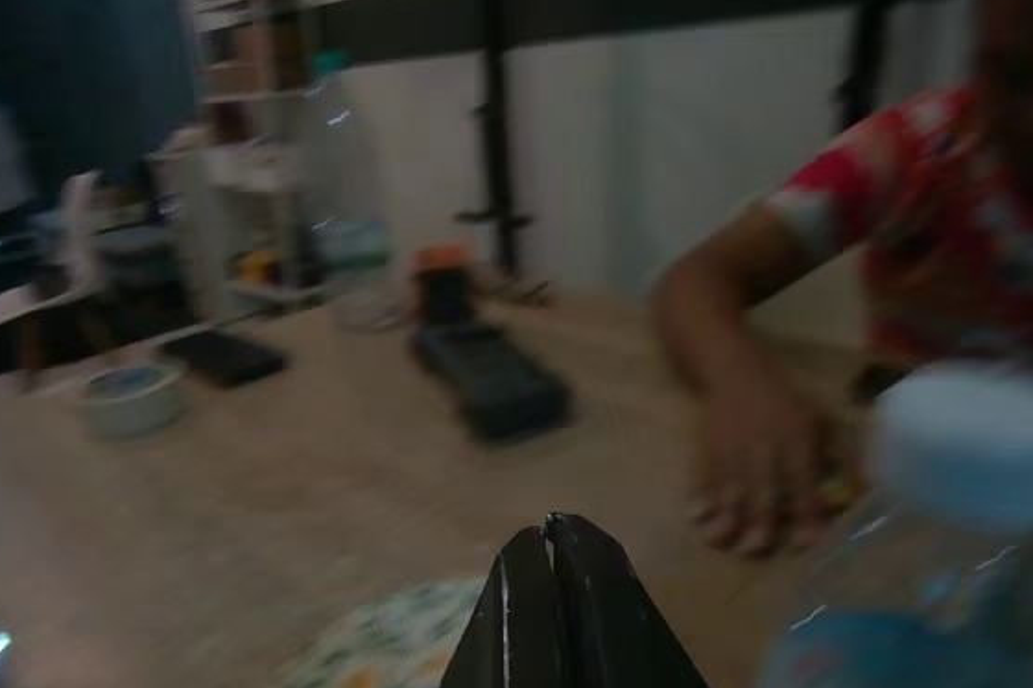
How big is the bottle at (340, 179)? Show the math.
Physical span ~ 23.1 cm
Endpoints: (317, 56), (368, 329)
Apparent span = sqrt((368 - 317)**2 + (329 - 56)**2) = 278 px
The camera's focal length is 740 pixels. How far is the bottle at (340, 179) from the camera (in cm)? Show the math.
Depth = focal length * physical span / apparent span = 740 * 23.1 / 278 = 61.5 cm
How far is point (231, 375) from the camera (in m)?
0.578
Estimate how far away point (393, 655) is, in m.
0.281
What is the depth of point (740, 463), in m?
0.364
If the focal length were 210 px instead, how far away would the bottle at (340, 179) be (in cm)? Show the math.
Depth = focal length * physical span / apparent span = 210 * 23.1 / 278 = 17.4 cm
